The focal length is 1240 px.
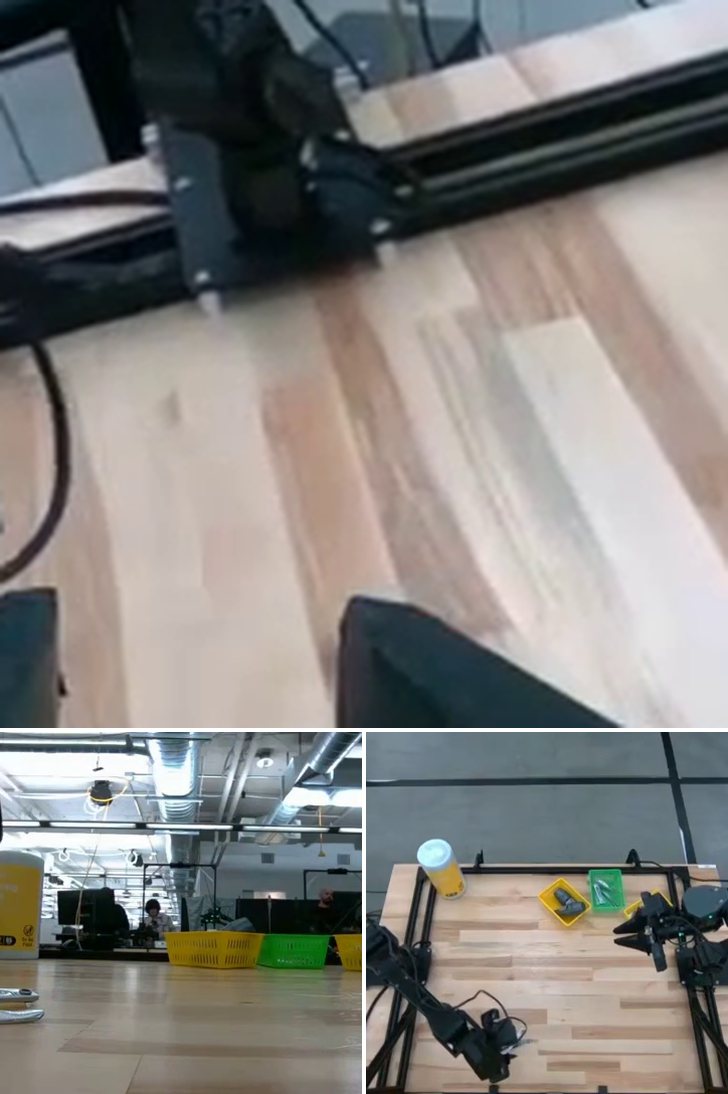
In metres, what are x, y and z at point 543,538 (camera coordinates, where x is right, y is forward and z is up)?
(0.077, 0.589, -0.080)

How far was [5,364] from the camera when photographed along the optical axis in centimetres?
74.7

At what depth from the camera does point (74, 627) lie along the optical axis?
0.583 metres

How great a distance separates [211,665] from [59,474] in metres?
0.149

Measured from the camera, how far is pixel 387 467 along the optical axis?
637 millimetres

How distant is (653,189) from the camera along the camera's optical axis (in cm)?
77.3

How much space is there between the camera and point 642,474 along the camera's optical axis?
0.610 m

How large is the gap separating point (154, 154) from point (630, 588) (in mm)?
467

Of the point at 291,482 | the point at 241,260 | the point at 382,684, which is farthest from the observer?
the point at 241,260

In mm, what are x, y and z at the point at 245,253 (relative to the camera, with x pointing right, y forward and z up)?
(-72, 750, 66)

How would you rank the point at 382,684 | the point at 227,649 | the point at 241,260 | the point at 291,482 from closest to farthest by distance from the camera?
the point at 382,684, the point at 227,649, the point at 291,482, the point at 241,260

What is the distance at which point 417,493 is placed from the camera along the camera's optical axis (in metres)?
0.620

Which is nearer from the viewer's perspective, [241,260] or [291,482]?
[291,482]

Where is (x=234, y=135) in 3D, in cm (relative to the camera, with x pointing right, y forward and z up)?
(-7.5, 71.3, 12.9)

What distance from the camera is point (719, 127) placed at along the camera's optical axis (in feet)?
2.589

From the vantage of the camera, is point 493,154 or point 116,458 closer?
point 116,458

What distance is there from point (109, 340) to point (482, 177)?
24.7 cm

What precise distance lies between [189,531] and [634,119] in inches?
15.12

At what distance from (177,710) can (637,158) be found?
438mm

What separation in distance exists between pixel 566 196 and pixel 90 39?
0.495 m

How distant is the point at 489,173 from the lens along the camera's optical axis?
79.3 cm

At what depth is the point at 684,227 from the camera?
745mm
